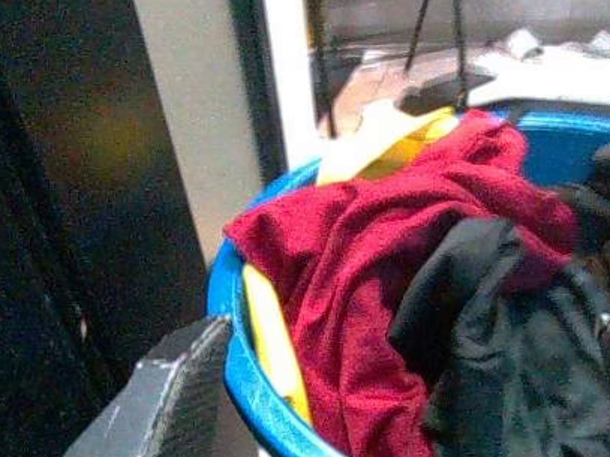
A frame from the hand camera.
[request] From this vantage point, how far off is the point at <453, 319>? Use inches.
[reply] about 10.4 in
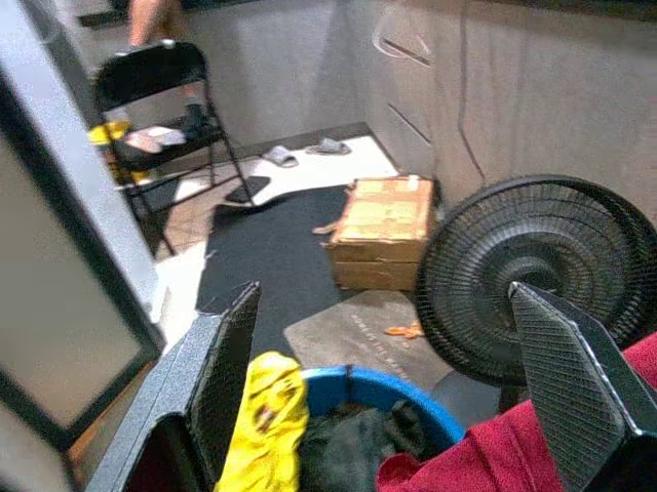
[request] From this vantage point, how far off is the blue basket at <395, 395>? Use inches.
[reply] about 18.8 in
